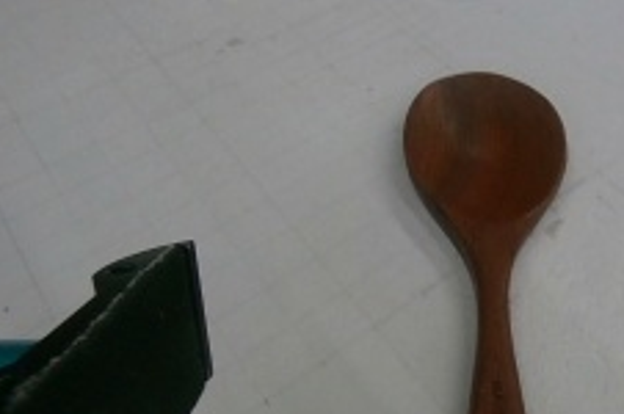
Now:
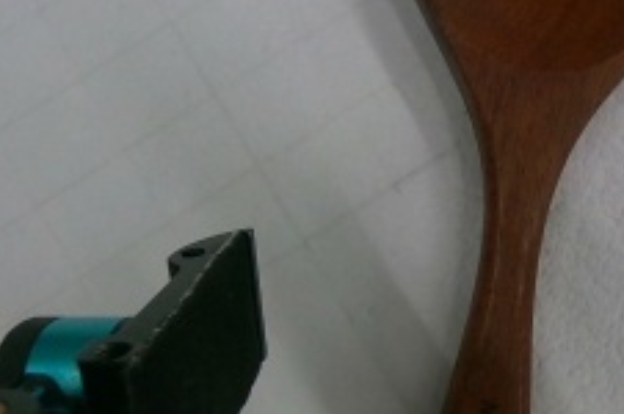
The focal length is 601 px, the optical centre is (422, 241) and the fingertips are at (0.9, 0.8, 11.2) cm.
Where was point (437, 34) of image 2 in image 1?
[437, 216]
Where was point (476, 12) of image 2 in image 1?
[456, 200]
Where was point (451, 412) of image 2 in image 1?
[475, 393]
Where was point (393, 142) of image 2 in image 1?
[419, 272]
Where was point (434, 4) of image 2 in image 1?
[435, 200]
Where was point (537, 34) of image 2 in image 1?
[488, 207]
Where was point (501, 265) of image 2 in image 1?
[489, 311]
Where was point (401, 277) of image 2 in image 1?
[433, 340]
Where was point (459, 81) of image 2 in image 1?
[451, 232]
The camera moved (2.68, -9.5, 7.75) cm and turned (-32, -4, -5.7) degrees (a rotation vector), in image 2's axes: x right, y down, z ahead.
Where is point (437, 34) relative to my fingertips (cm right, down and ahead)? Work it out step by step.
In image 1: (437, 216)
Lens distortion: small
Corrected for the turn = (437, 216) rotated by (32, 4, 5.7) degrees = (510, -166)
Parallax in y = -166 - 34 = -200 px
Pixels from centre = -166 - 241 = -407 px
Depth = (focal length × move down - pixels from centre × move ahead) / parallax = (601 × (-9.5) - (-407) × 7.75) / (-200) = (-5709.5 - (-3154.25)) / (-200) = -2555.25 / (-200) = 12.8 cm
Right of the camera = (x - centre x) × depth / focal length = (437 - 422) × 12.8 / 601 = 0.3 cm
Down from the camera = (y - centre y) × depth / focal length = (34 - 241) × 12.8 / 601 = -4.4 cm
From the fingertips = (right, down, depth) - fingertips = (0.3, -4.4, 12.8) - (0.9, 0.8, 11.2) = (-0.6, -5.2, 1.6) cm
If I closed now, would that point be between the fingertips? no
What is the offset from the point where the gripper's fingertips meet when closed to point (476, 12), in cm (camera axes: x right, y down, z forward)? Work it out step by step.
In image 1: (456, 200)
Lens distortion: small
Corrected for the turn = (456, 200) rotated by (32, 4, 5.7) degrees = (537, -188)
Parallax in y = -188 - 12 = -200 px
Pixels from centre = -188 - 241 = -429 px
Depth = (focal length × move down - pixels from centre × move ahead) / parallax = (601 × (-9.5) - (-429) × 7.75) / (-200) = (-5709.5 - (-3324.75)) / (-200) = -2384.75 / (-200) = 11.9 cm
Right of the camera = (x - centre x) × depth / focal length = (476 - 422) × 11.9 / 601 = 1.1 cm
Down from the camera = (y - centre y) × depth / focal length = (12 - 241) × 11.9 / 601 = -4.5 cm
From the fingertips = (right, down, depth) - fingertips = (1.1, -4.5, 11.9) - (0.9, 0.8, 11.2) = (0.2, -5.3, 0.7) cm
If I closed now, would that point be between the fingertips? no
